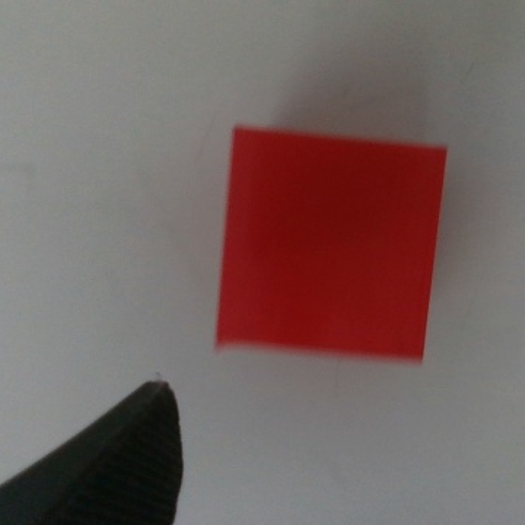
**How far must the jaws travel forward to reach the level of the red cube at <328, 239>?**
About 1.8 inches along the axis.

